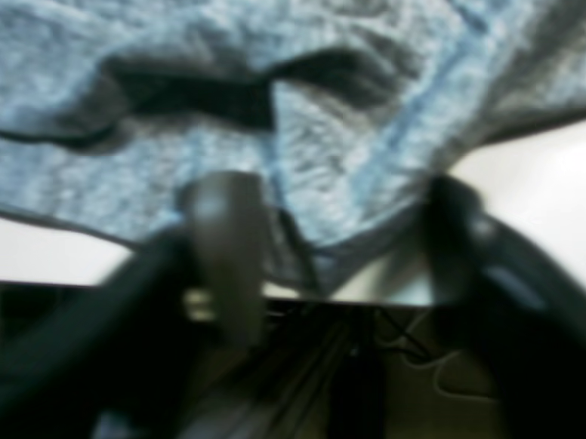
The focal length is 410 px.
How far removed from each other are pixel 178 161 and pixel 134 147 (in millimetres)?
13

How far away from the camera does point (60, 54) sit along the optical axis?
11.5 centimetres

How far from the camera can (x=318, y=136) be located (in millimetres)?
101

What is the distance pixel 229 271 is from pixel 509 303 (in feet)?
0.176

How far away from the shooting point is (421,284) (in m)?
0.102

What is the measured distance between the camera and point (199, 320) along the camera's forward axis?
0.299 feet

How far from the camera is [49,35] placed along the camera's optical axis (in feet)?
0.382

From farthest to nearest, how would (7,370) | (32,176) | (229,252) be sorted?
1. (32,176)
2. (229,252)
3. (7,370)

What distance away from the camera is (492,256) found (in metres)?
0.074

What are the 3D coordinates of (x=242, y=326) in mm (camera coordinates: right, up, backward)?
(-11, -24, -93)

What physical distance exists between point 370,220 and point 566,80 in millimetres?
58

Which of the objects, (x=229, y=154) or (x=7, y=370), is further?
(x=229, y=154)

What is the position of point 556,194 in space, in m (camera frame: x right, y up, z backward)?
(0.072, 0.007, -0.105)

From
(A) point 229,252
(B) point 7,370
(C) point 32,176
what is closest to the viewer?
(B) point 7,370

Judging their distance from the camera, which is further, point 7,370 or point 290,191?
point 290,191

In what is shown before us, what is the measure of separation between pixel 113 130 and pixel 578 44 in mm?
120

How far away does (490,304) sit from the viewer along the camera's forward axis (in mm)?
74

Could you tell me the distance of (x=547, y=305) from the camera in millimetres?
61

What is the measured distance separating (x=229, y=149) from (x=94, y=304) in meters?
0.052

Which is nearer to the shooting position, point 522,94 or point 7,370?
point 7,370

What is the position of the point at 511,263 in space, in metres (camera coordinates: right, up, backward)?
(0.040, -0.008, -0.071)

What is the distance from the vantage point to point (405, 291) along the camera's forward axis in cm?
10.3
